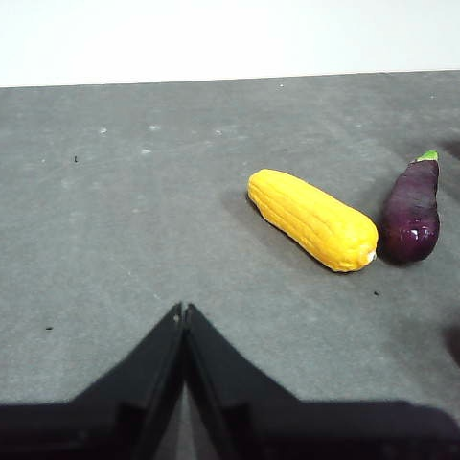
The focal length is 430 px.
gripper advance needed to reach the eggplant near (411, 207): 0.20 m.
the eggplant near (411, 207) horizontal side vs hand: Right.
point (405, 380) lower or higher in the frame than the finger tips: Lower.
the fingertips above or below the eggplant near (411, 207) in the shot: Below.
